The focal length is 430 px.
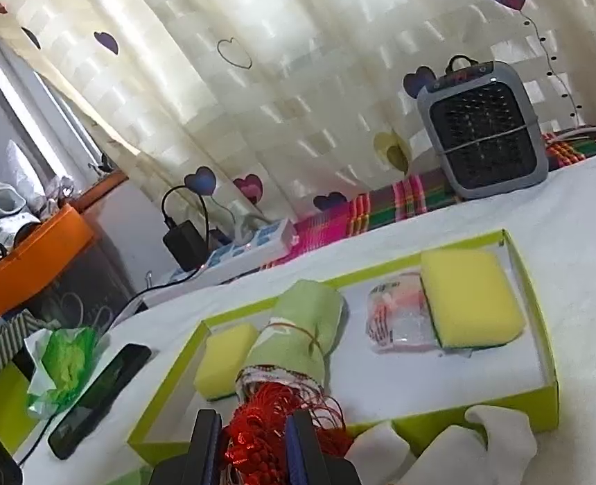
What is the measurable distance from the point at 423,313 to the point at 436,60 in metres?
0.367

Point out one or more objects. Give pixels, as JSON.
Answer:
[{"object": "green tray", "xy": [546, 386]}]

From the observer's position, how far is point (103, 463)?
0.311 meters

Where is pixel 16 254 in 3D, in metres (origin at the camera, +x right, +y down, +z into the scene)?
(-0.413, 0.002, 0.532)

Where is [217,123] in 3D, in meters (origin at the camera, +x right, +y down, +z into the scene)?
(-0.114, -0.178, 0.603)

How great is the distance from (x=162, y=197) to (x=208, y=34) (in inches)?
10.48

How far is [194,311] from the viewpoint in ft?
1.693

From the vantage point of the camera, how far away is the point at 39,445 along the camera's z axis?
39.8 centimetres

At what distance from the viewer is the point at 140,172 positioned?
633 mm

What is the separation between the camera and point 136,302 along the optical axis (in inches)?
27.15

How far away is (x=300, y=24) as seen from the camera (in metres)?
0.520

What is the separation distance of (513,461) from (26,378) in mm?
598

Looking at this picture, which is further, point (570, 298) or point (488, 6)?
point (488, 6)

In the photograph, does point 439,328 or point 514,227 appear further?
point 514,227

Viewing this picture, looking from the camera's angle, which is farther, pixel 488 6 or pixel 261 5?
pixel 261 5

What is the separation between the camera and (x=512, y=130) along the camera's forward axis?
37.1 centimetres

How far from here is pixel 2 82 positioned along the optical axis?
2.138 ft

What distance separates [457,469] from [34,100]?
92.3 centimetres
